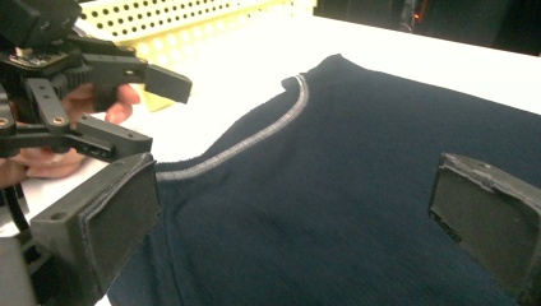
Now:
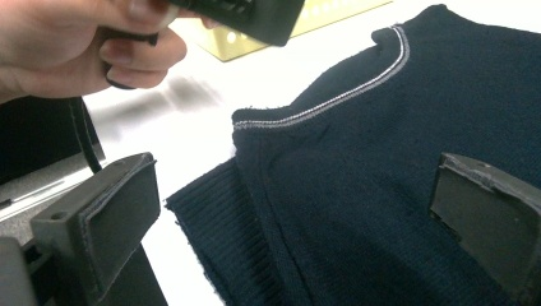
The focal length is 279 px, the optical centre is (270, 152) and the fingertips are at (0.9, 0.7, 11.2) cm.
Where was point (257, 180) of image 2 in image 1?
[160, 227]
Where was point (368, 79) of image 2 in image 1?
[268, 125]
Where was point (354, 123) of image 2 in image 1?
[250, 166]
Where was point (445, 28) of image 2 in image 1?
[339, 75]
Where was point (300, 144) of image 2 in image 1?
[202, 191]
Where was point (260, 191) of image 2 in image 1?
[162, 237]
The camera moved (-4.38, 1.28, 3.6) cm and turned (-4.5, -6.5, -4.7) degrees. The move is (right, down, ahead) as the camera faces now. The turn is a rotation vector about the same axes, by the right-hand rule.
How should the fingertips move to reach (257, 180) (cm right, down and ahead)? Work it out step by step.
Match in image 1: (160, 227)
Lens distortion: small
With the camera's turn undone = (160, 227) rotated by (4.5, 6.5, 4.7) degrees = (192, 194)
Parallax in x = 192 - 257 = -65 px
Pixels from centre = 192 - 270 = -78 px
Depth = (focal length * move right - pixels from centre * move ahead) / parallax = (279 * (-4.38) - (-78) * 3.6) / (-65) = (-1222.02 - (-280.8)) / (-65) = -941.22 / (-65) = 14.5 cm
Right of the camera = (x - centre x) * depth / focal length = (257 - 270) * 14.5 / 279 = -0.7 cm
Down from the camera = (y - centre y) * depth / focal length = (180 - 152) * 14.5 / 279 = 1.5 cm
Offset = (right, down, depth) - fingertips = (-0.7, 1.5, 14.5) - (0.9, 0.7, 11.2) = (-1.6, 0.8, 3.3) cm
Between the fingers? no
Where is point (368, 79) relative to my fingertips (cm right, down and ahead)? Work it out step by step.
Match in image 1: (268, 125)
Lens distortion: small
With the camera's turn undone = (268, 125) rotated by (4.5, 6.5, 4.7) degrees = (303, 104)
Parallax in x = 303 - 368 = -65 px
Pixels from centre = 303 - 270 = 33 px
Depth = (focal length * move right - pixels from centre * move ahead) / parallax = (279 * (-4.38) - 33 * 3.6) / (-65) = (-1222.02 - 118.8) / (-65) = -1340.82 / (-65) = 20.6 cm
Right of the camera = (x - centre x) * depth / focal length = (368 - 270) * 20.6 / 279 = 7.2 cm
Down from the camera = (y - centre y) * depth / focal length = (79 - 152) * 20.6 / 279 = -5.4 cm
Offset = (right, down, depth) - fingertips = (7.2, -5.4, 20.6) - (0.9, 0.7, 11.2) = (6.3, -6.1, 9.4) cm
Between the fingers? no
